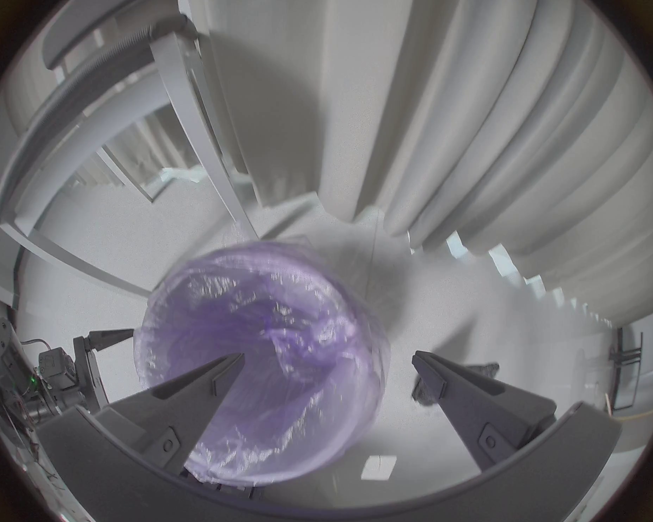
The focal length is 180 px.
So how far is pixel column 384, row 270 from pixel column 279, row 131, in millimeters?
371 mm.
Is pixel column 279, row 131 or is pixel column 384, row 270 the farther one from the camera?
Pixel column 384, row 270.
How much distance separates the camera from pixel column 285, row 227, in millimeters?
458 mm.
